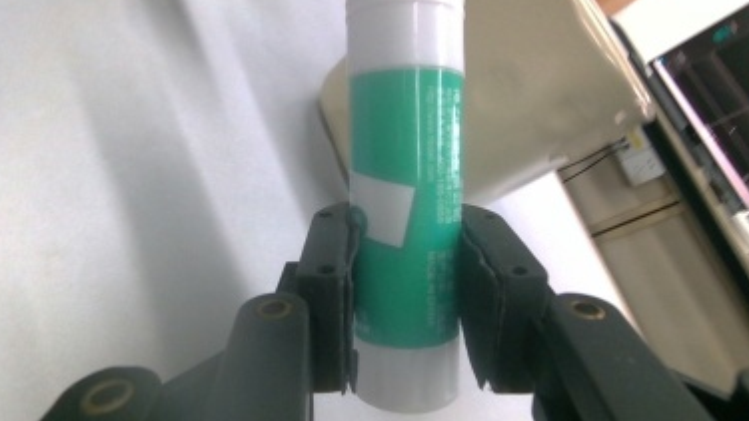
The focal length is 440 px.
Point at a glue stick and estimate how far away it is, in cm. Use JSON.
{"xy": [404, 6], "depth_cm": 8.3}
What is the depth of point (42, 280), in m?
0.10
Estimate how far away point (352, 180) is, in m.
0.10
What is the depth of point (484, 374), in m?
0.08
